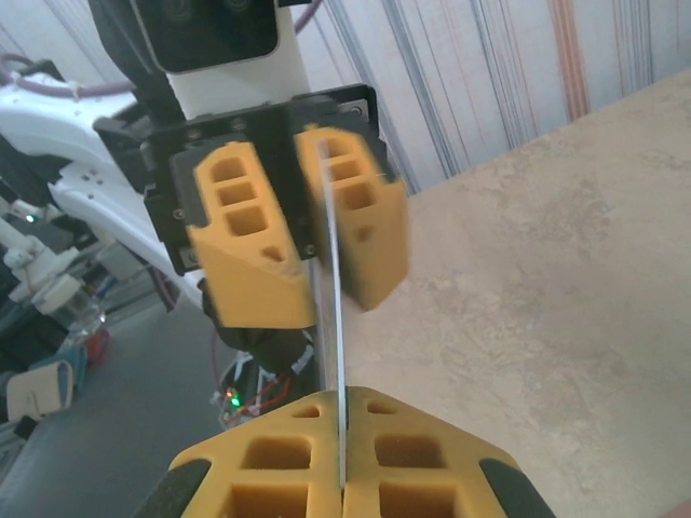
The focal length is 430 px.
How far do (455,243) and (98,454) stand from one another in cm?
53.7

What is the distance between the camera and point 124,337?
0.776 meters

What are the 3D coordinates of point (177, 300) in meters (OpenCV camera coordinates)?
(-0.299, 0.080, 0.767)

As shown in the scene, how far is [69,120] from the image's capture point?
31.6 cm

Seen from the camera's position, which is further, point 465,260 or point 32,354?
point 32,354

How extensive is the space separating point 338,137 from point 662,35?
30.06 inches

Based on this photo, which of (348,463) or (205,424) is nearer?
(348,463)

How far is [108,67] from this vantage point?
0.617 metres

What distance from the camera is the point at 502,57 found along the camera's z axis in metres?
0.648

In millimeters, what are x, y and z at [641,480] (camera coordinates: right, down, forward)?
(194, 145, 273)

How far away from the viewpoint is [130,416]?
580 mm

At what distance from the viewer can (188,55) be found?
144mm

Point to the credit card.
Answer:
[337,324]

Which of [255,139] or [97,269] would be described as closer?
[255,139]

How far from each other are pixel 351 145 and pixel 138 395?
0.606 m

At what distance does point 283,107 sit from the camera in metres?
0.157

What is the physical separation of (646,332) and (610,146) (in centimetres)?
31.2

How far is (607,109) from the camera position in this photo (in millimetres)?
626
